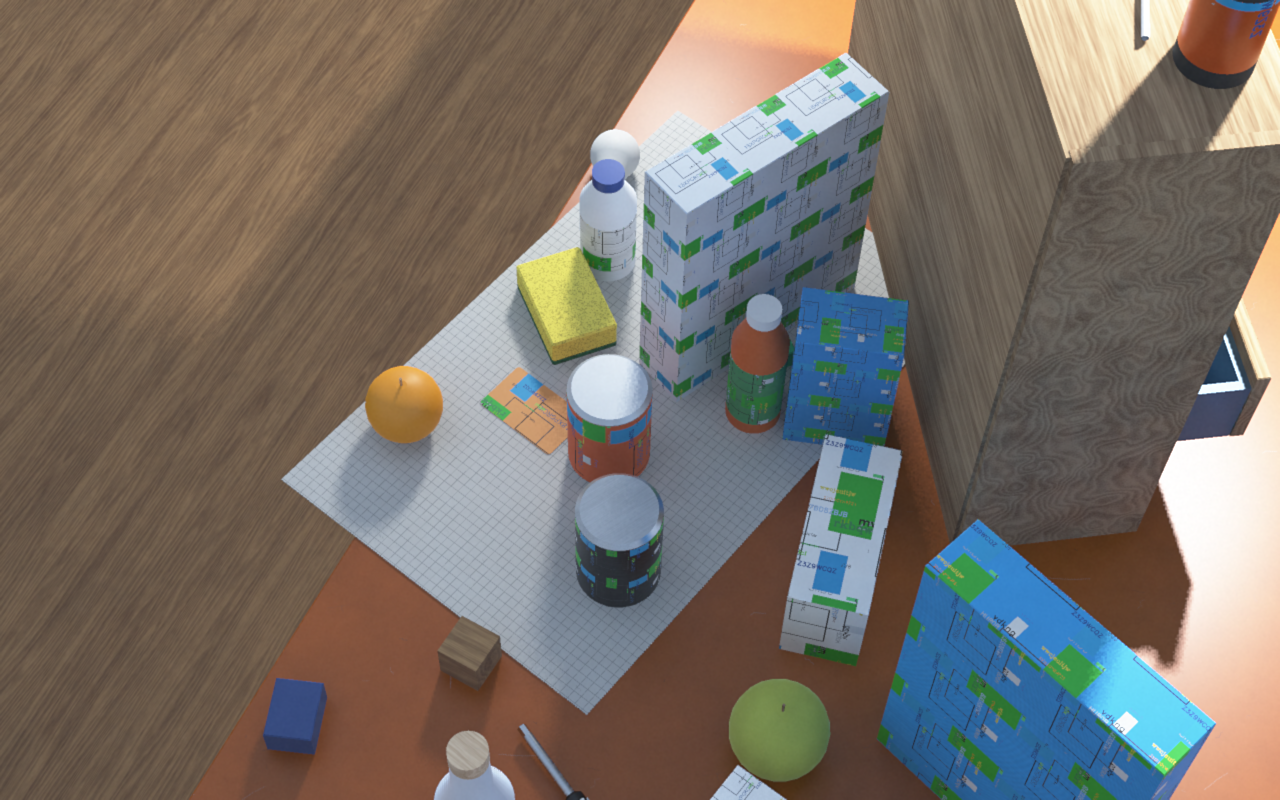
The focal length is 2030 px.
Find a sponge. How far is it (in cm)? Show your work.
Position in the image: (566, 305)
Edge pixels: (532, 320), (599, 290)
Size in the image = sqrt((599 - 532)^2 + (320 - 290)^2) = 73 px
Physical size: about 7.0 cm
Distance = focal length * physical size / size in the image = 2030 * 7.0 / 73 = 194.7 cm
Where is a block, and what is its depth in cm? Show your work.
Position in the image: (295, 716)
Edge pixels: (287, 750), (302, 681)
Size in the image = sqrt((302 - 287)^2 + (750 - 681)^2) = 71 px
Physical size: about 5.7 cm
Distance = focal length * physical size / size in the image = 2030 * 5.7 / 71 = 163.0 cm
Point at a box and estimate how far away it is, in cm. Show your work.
Position in the image: (840, 550)
Edge pixels: (816, 656), (864, 443)
Size in the image = sqrt((864 - 816)^2 + (656 - 443)^2) = 218 px
Physical size: about 18.5 cm
Distance = focal length * physical size / size in the image = 2030 * 18.5 / 218 = 172.3 cm
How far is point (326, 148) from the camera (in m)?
3.03
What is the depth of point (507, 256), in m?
2.92
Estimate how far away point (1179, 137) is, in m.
1.36
